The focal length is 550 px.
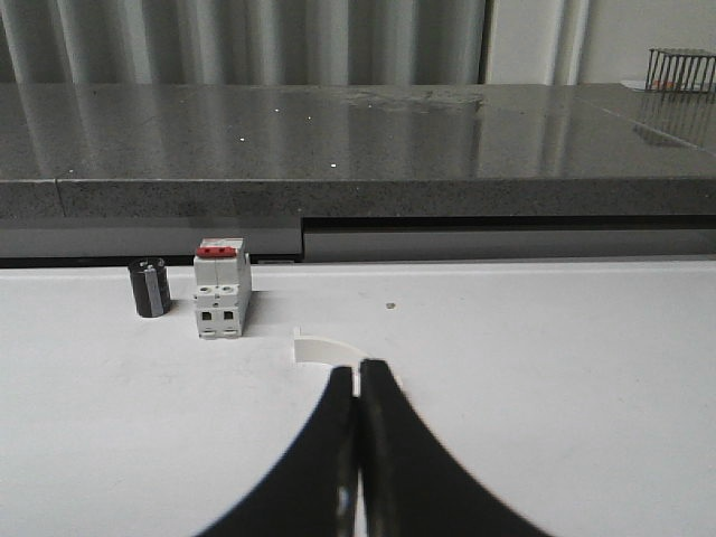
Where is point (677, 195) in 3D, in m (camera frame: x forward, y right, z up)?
(0.541, 0.314, 0.059)

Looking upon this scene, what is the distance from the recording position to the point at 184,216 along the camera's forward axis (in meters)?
0.54

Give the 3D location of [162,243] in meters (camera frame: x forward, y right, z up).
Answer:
(0.568, -0.197, 0.013)

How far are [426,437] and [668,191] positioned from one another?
0.55m

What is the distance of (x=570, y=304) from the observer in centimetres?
50.7

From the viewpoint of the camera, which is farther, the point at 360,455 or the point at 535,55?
the point at 535,55

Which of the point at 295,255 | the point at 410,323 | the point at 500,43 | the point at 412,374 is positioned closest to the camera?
the point at 412,374

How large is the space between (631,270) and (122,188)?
51.4 cm

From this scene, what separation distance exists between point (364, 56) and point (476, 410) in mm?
818

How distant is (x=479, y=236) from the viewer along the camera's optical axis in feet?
1.89

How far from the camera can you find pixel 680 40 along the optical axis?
1.05 metres

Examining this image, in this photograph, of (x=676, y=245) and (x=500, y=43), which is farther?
(x=500, y=43)

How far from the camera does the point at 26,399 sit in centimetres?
39.3

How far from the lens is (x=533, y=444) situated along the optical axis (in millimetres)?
354

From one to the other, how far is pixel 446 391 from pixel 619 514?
130mm

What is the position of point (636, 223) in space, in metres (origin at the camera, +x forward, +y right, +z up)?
(0.583, 0.296, 0.034)

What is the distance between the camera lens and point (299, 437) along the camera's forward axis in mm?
84

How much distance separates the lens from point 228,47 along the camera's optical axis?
1.03 metres

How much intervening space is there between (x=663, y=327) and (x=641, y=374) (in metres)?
0.08

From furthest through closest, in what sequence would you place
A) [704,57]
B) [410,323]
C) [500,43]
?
[500,43] > [704,57] > [410,323]

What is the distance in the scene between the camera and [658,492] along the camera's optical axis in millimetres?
320

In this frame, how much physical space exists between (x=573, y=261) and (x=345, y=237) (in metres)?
0.24

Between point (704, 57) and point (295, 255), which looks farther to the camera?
point (704, 57)
